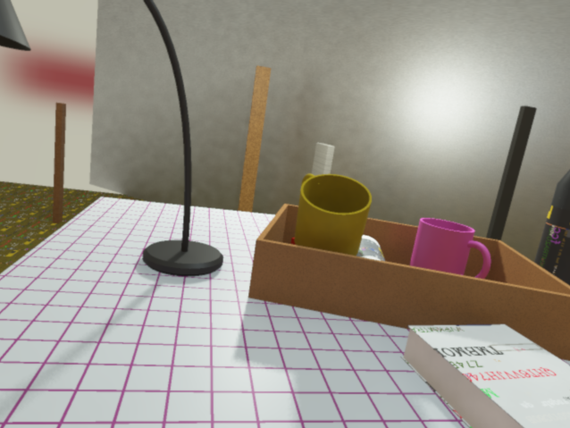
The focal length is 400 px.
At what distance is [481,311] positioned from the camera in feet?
1.515

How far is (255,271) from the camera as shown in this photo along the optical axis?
488 millimetres

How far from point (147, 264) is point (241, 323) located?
179 millimetres

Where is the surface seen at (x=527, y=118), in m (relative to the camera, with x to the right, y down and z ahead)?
(1.199, -0.473, 1.997)

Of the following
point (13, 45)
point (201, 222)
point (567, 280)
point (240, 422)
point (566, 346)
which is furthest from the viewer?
point (201, 222)

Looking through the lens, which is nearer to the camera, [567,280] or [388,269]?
[388,269]

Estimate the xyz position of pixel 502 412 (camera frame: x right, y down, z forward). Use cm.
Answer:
(15.9, 14.5, 29.5)

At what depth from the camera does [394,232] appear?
710 mm

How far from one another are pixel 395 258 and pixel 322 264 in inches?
11.33

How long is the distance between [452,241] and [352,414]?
0.358 metres

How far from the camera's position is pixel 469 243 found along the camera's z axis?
0.600m

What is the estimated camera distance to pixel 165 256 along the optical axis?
1.774ft

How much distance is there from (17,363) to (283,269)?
0.891 feet

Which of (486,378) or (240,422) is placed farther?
(486,378)

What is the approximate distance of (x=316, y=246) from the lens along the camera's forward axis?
51.1 cm

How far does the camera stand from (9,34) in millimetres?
346

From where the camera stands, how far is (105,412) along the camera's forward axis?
280mm
